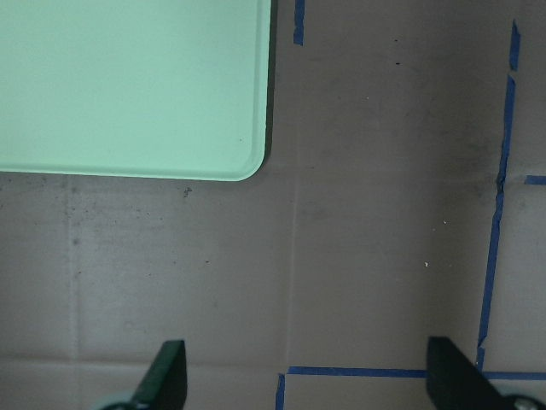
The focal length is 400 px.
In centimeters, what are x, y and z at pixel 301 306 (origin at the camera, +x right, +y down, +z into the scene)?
(3.2, 11.6, 46.0)

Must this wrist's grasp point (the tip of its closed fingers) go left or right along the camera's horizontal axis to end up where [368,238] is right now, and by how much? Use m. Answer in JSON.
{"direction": "right", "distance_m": 0.095}

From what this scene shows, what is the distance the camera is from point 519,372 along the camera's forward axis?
479 mm

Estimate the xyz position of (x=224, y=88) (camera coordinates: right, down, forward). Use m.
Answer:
(-0.053, -0.126, 0.425)

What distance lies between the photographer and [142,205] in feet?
1.441

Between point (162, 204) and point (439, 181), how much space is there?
31.1 cm

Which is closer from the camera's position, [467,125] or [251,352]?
[467,125]

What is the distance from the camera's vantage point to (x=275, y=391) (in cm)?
47.4

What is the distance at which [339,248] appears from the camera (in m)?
0.452

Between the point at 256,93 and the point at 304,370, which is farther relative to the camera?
the point at 304,370

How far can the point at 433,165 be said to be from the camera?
0.441 m

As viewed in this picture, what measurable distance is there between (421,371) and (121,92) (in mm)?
469

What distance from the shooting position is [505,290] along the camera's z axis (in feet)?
1.520

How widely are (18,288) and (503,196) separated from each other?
0.559 m

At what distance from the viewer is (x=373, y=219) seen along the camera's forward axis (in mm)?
448

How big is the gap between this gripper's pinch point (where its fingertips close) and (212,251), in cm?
30.0

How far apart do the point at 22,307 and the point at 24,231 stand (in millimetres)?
89

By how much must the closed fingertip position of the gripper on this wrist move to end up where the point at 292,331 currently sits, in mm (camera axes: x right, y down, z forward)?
(9, 89, 303)

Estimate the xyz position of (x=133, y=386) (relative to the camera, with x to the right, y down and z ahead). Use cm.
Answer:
(-16.5, 21.2, 46.5)

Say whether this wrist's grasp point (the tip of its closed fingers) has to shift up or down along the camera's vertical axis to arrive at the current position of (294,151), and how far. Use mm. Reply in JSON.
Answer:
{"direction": "up", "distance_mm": 118}

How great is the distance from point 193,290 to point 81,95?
0.244 meters

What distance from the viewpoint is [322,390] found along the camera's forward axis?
47.5 cm

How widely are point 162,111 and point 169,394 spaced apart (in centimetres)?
35.2

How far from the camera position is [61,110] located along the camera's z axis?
421 mm

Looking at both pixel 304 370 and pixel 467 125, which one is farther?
pixel 304 370
